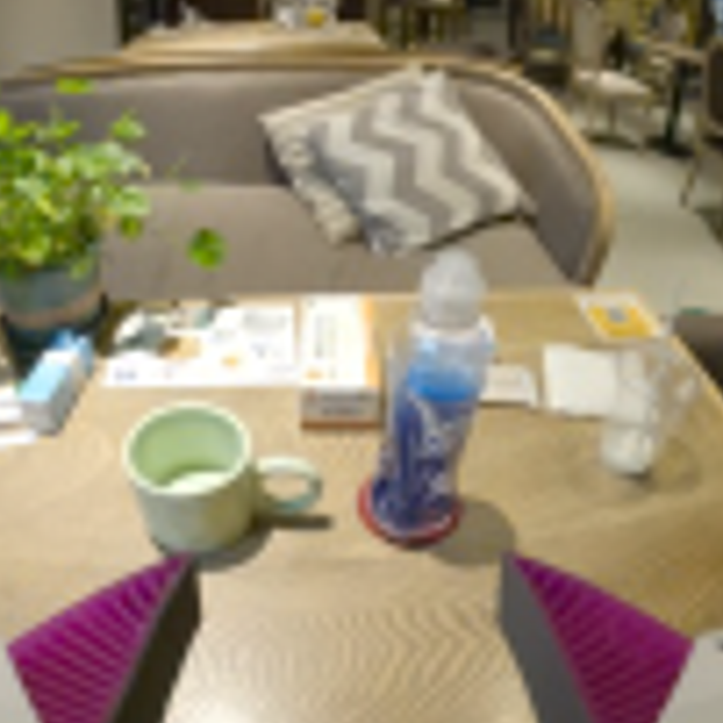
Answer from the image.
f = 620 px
Measured from the camera, the closer of the point at (676, 390) and the point at (447, 161) is the point at (676, 390).
The point at (297, 597) sits 18 inches from the camera.
Comparing how far the green leafy potted plant near (25, 204) and the point at (218, 511) are from the camera, the nearer is the point at (218, 511).
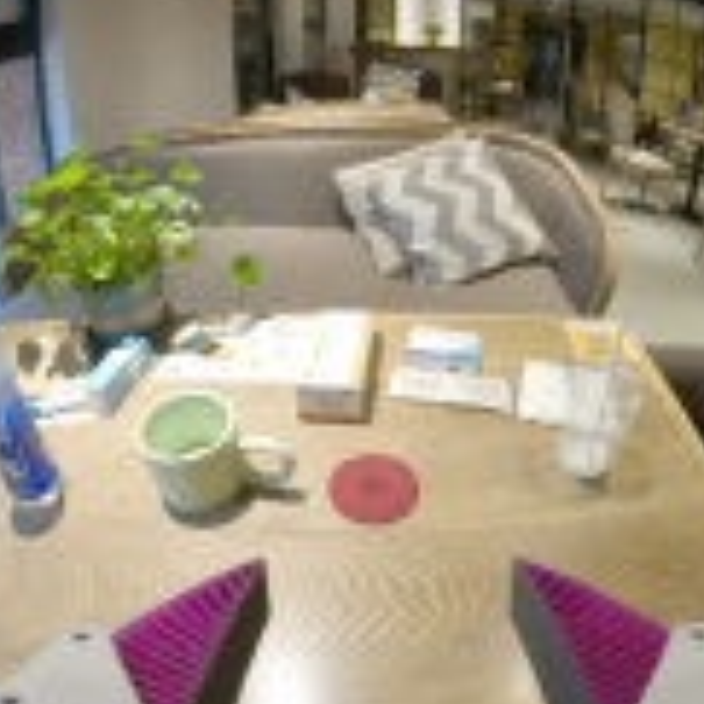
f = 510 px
Measured from the camera, the closer of the plant near (113, 229) and the round red coaster near (375, 485) is the round red coaster.
The wooden tabletop near (439, 573) sits 16 inches from the camera.
Comparing how far the point at (194, 520) and the point at (514, 212) are from the camera, the nearer is the point at (194, 520).
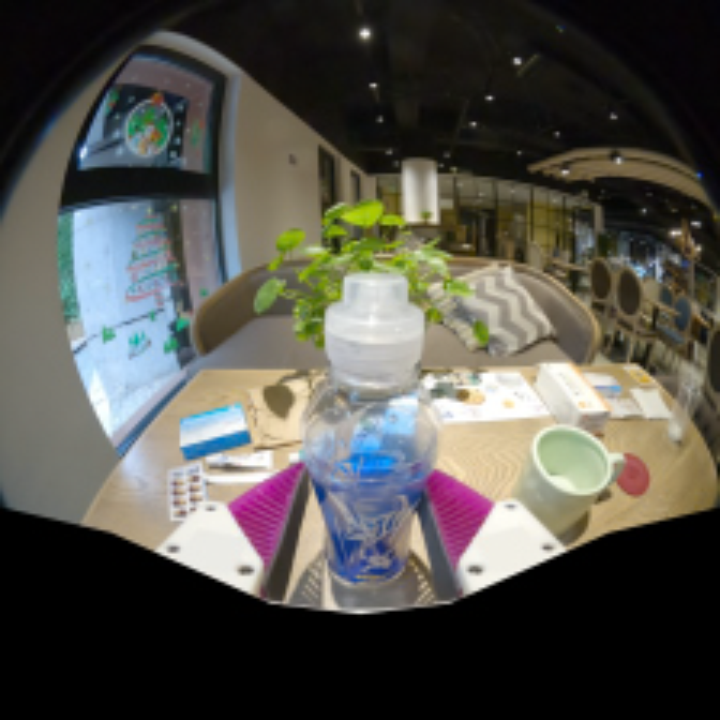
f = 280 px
Measured from the camera, the closer of the point at (130, 313) and the green cup near (570, 461) is the green cup near (570, 461).
The point at (541, 323) sits 44 inches from the camera.
Comparing how far the point at (210, 181) and the point at (541, 178) are from the camera, the nearer is the point at (210, 181).
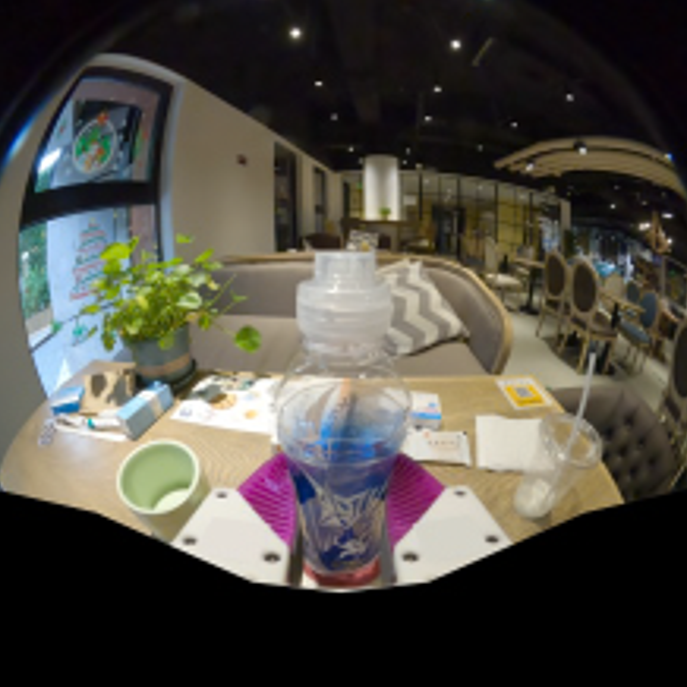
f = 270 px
Measured from the camera, the closer of the white cap near (345, 297) and the small pale green bowl near (159, 477) is the white cap.
The point at (297, 168) sits 154 inches from the camera.
Comparing how far the point at (193, 436) and the point at (130, 458) are from the camera, the nearer is the point at (130, 458).
